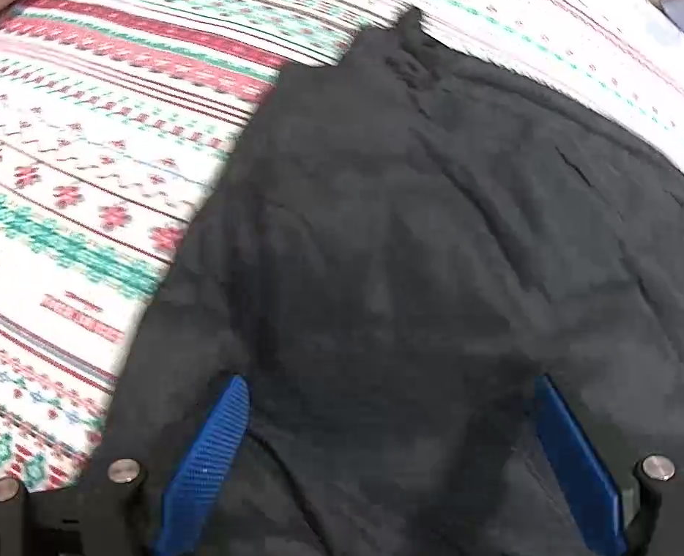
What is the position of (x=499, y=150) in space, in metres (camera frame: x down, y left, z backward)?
(-0.062, -0.076, -0.205)

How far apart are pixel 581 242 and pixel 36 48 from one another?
0.32m

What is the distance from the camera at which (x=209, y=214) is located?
17.6 cm

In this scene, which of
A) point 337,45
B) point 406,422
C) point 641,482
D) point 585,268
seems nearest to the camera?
point 641,482

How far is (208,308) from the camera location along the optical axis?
162mm

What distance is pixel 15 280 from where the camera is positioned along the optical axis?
5.97 inches

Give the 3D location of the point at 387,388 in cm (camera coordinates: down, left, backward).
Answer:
(3.8, -1.5, -15.1)

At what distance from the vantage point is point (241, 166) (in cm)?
18.6

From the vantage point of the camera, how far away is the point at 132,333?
156mm

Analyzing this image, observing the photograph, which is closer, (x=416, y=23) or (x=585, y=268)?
(x=585, y=268)

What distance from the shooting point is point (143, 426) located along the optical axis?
0.453 ft

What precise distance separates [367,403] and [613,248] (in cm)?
14.7

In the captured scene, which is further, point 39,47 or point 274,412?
point 39,47

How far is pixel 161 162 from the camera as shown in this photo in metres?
0.19

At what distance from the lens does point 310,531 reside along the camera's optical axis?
0.427 feet

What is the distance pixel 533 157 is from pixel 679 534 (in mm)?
194

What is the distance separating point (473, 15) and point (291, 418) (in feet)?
1.04

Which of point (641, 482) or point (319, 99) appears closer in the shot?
point (641, 482)

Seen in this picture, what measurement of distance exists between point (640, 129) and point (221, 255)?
34.0cm

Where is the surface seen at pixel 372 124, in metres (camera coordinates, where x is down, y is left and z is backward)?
(-0.071, -0.013, -0.201)

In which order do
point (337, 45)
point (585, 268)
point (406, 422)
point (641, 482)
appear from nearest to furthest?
point (641, 482) < point (406, 422) < point (585, 268) < point (337, 45)

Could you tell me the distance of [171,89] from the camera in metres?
0.21

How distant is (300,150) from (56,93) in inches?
5.50
